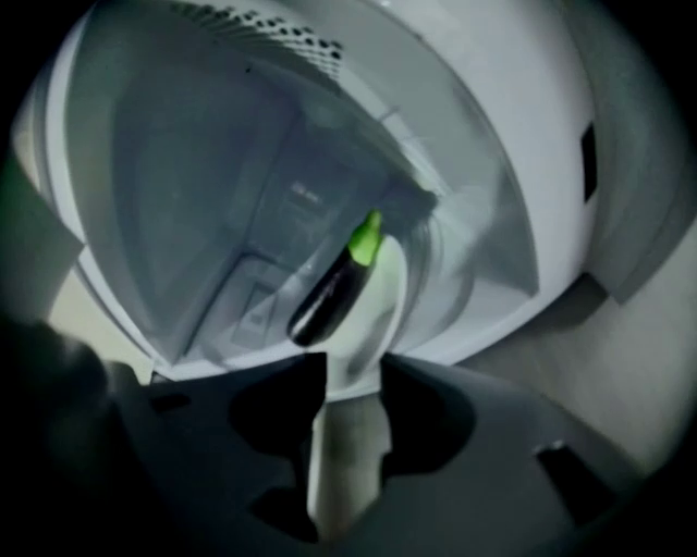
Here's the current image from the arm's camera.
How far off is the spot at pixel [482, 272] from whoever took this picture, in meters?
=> Its depth is about 0.073 meters.
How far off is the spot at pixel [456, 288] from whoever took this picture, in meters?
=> Its depth is about 0.084 meters.
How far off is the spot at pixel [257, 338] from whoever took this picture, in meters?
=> Its depth is about 0.237 meters.
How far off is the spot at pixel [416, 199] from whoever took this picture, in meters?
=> Its depth is about 0.150 meters.
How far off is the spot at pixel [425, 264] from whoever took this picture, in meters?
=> Its depth is about 0.111 meters.
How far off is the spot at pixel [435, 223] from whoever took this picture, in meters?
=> Its depth is about 0.117 meters.
